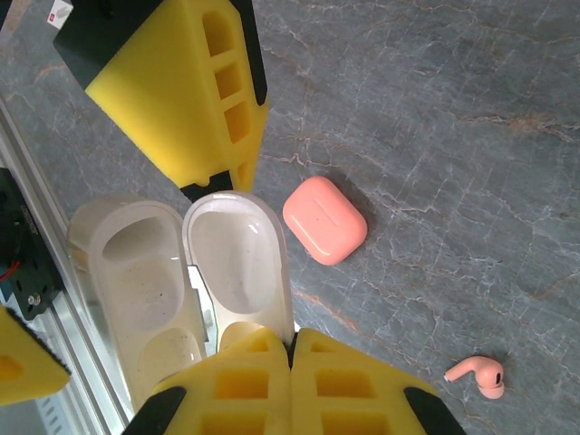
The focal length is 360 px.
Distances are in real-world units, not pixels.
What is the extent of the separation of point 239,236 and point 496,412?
0.21 meters

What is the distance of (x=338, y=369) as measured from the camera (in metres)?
0.07

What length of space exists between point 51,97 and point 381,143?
41.1 cm

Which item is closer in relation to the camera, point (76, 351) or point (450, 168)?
point (450, 168)

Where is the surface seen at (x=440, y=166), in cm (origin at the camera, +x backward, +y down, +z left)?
(-22.9, -3.1, -9.5)

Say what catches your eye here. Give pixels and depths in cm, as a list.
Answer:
- white plastic charging case (236,264): 7.9 cm

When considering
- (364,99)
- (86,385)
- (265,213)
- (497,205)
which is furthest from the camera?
(86,385)

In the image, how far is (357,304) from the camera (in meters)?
0.25

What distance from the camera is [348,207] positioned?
0.24 metres

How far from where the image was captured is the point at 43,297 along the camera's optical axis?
0.39m

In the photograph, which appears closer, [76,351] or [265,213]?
[265,213]

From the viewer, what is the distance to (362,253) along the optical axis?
0.813ft

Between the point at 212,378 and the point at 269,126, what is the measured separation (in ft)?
0.80

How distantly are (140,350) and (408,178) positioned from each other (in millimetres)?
202

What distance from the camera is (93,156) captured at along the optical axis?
38.5 centimetres

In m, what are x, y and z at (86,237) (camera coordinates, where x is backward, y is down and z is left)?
(-0.072, 0.005, 0.042)

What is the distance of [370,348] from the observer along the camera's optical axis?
0.790ft

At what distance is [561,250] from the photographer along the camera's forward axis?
0.20 m
